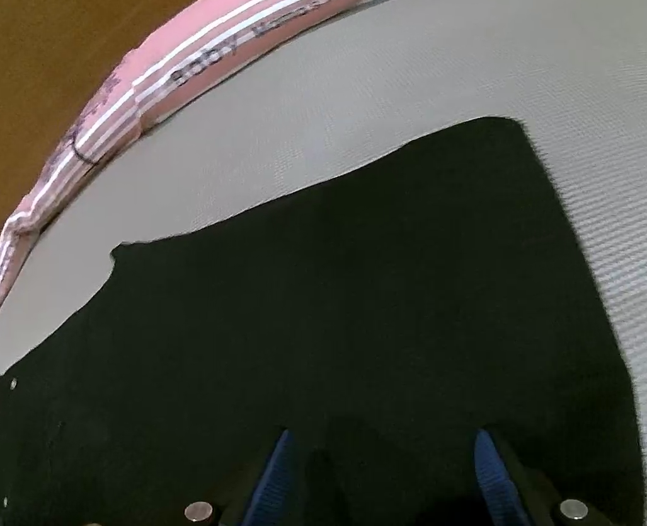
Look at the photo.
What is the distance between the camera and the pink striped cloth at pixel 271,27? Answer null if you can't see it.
About 39.9 centimeters

